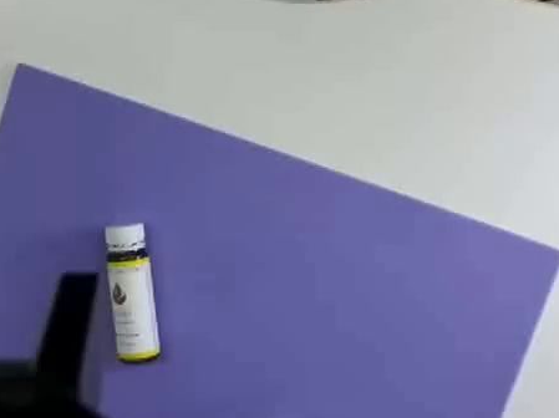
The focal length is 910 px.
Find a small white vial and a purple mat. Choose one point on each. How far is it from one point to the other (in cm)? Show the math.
Small white vial: at (135, 296), depth ≈ 51.0 cm
Purple mat: at (325, 253), depth ≈ 52.1 cm
Difference in the image plane ≈ 11.1 cm
Depth difference = 52.1 - 51.0 = 1.1 cm
Distance = √(difference in the image plane² + depth difference²) = √(11.1² + 1.1²) = 11.2 cm
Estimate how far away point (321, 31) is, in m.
0.51
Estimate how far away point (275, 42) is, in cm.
51.0
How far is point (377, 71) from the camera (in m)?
0.51
